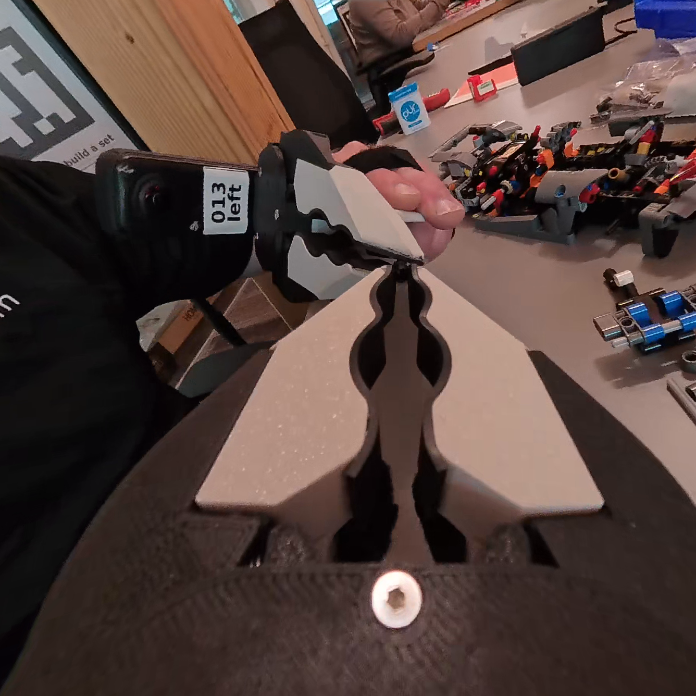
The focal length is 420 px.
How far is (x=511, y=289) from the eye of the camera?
281mm

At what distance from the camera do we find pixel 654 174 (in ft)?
0.835

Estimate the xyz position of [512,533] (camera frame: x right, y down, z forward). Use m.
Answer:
(0.024, 0.026, 0.060)

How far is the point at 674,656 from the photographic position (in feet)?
0.145

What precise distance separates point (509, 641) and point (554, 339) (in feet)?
0.708

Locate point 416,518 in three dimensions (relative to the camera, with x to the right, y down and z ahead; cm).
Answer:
(3.5, 7.9, 20.6)

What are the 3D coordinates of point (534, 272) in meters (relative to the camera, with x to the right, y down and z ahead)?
(0.136, -0.056, 0.281)

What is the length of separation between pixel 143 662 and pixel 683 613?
0.206 feet

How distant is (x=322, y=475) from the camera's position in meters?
0.071

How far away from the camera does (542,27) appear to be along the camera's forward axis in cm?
85.8

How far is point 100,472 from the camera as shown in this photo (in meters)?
0.330

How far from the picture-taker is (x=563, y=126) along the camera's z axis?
289 millimetres

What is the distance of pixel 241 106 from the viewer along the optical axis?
64.0 cm

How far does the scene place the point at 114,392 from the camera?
0.354 m
